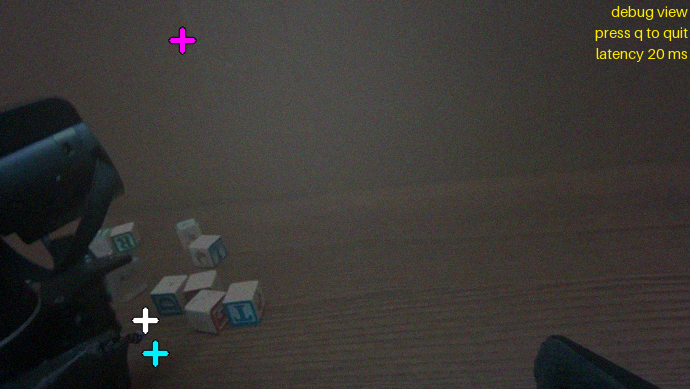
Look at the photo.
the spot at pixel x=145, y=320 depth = 429 mm
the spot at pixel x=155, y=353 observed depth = 378 mm
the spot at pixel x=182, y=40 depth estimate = 591 mm
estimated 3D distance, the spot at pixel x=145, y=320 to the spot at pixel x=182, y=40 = 392 mm
